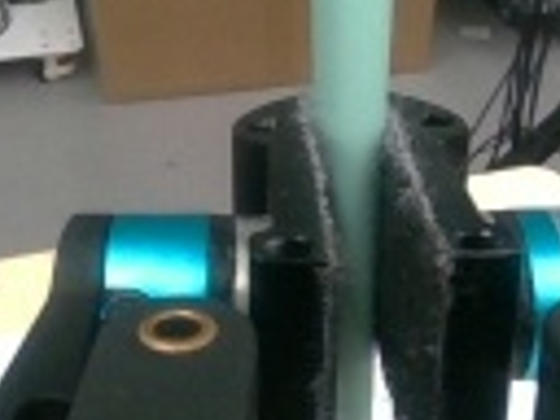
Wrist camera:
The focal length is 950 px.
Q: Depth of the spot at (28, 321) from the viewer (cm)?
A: The depth is 60.9 centimetres.
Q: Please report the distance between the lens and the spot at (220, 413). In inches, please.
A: That's 2.4 inches.
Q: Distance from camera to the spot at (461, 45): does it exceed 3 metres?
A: no
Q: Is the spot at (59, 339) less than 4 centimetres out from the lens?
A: no
